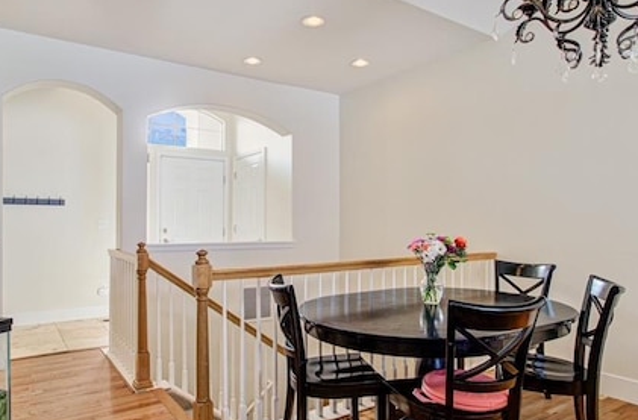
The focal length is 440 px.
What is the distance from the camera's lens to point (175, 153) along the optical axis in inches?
242

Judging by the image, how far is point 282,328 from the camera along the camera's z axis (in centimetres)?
230

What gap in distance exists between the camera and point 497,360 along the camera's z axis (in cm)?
191

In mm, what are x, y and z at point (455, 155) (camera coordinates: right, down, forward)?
(1335, -534, 4561)

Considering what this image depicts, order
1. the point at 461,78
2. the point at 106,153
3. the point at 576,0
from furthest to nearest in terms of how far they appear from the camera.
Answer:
the point at 106,153 > the point at 461,78 > the point at 576,0

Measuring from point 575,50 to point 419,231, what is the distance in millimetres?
2508

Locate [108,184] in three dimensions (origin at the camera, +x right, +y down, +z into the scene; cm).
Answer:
(-289, -35, 582)

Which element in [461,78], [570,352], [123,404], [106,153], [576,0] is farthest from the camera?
[106,153]

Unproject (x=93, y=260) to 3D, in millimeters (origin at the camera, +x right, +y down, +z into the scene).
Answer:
(-3045, 674, 5665)

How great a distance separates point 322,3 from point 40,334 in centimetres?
455

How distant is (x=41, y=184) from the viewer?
17.4 ft

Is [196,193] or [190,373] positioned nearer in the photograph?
[190,373]

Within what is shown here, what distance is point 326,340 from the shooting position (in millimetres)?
2067

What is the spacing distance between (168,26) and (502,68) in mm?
2976

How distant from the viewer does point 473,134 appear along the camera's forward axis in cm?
440

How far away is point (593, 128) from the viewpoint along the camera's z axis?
3.59 m

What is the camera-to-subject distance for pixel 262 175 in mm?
6193

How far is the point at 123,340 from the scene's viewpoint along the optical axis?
12.2ft

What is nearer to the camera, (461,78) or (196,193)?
(461,78)

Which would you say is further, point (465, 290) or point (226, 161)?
point (226, 161)

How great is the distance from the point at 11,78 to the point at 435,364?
408cm

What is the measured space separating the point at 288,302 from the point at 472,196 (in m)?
2.85

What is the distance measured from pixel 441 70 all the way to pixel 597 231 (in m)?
2.15
